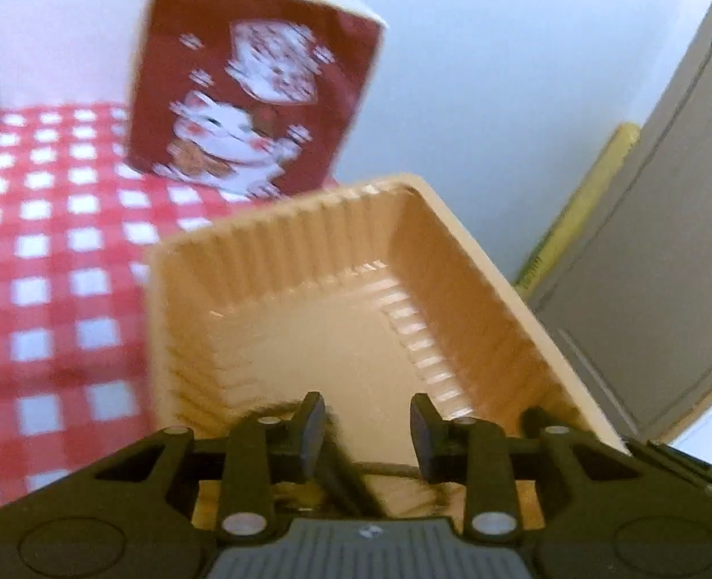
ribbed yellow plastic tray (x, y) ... column 324, row 325
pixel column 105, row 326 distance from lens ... 27.0 cm.
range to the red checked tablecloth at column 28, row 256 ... 28.0 cm.
